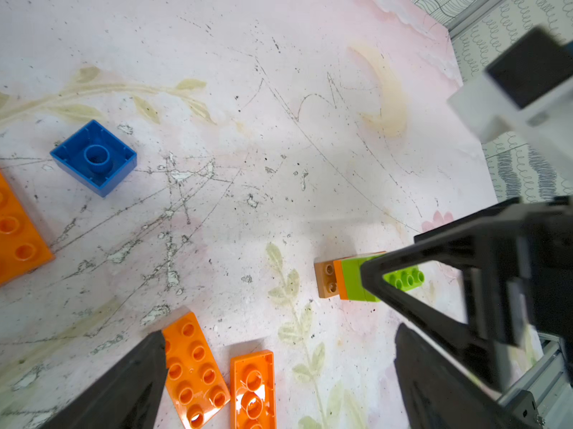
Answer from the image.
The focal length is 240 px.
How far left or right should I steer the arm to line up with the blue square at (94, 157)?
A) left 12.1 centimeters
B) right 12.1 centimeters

A

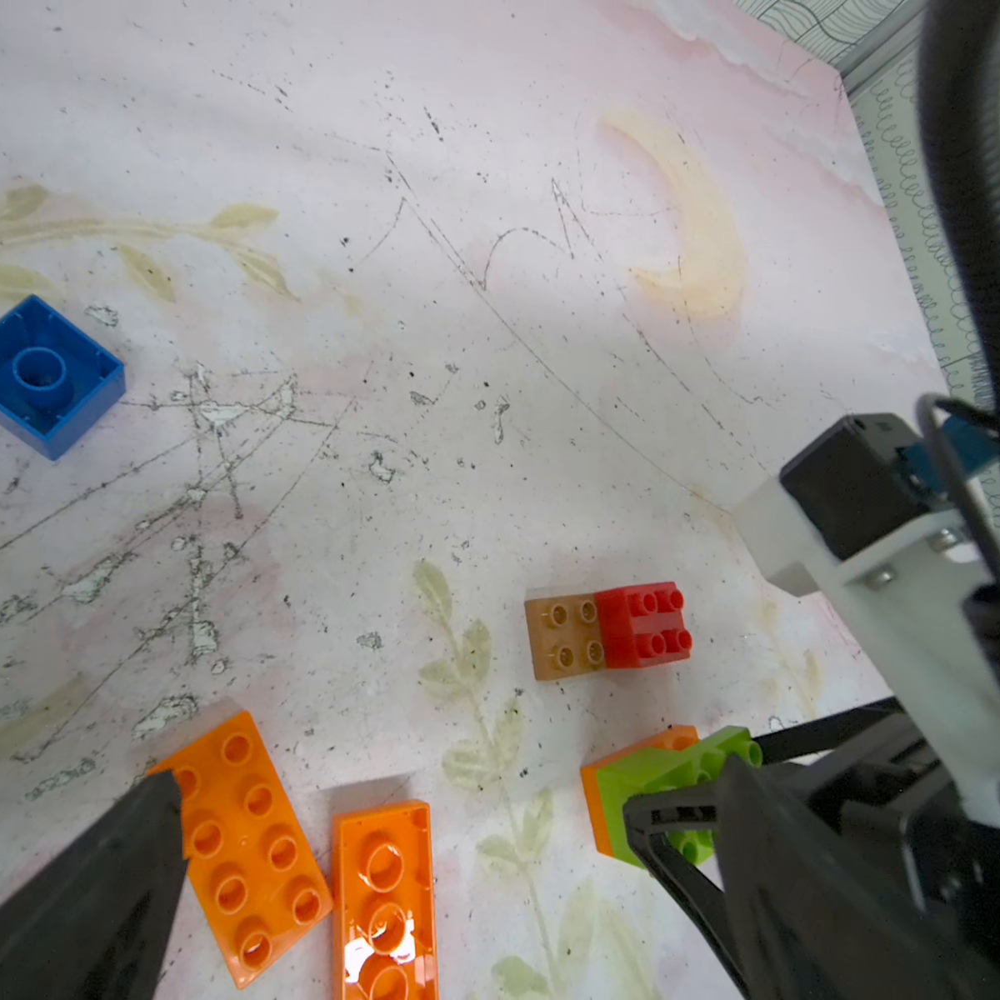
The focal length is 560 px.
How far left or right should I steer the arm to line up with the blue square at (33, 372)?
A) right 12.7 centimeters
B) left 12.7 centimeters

B

